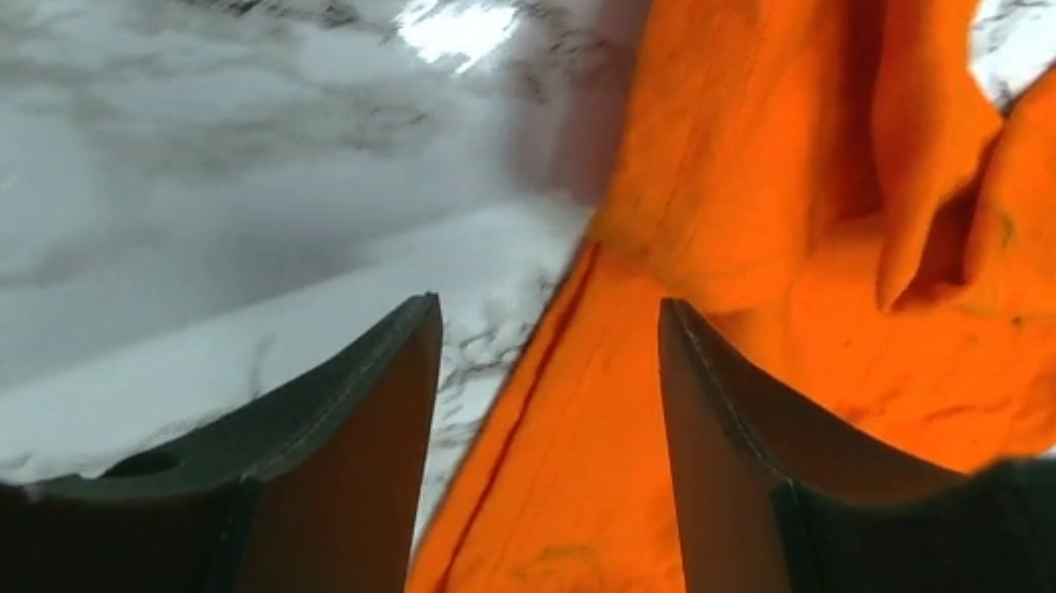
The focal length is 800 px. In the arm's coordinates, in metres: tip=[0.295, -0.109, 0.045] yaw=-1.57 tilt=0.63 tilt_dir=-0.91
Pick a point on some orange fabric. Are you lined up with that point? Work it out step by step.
Orange fabric: at (953, 273)
Spot straight below the gripper: (482, 231)
Error right in the image ~ 0.122 m
Error up in the image ~ -0.033 m
Image right, in the arm's axes = (cos(yaw), sin(yaw)) = (cos(-1.57), sin(-1.57)) = (0.001, -1.000)
Image up, in the arm's axes = (-sin(yaw), cos(yaw)) = (1.000, 0.001)
Move = error right * image right + error up * image up = 0.122 * (0.001, -1.000) + (-0.033) * (1.000, 0.001) = (-0.033, -0.122) m
New position = tip + move = (0.295, -0.109) + (-0.033, -0.122) = (0.262, -0.231) m
Length of the move = sqrt((-0.033)**2 + (-0.122)**2) = 0.126 m
Lined up (within 0.02 m)? 0.126 >= 0.02, so no
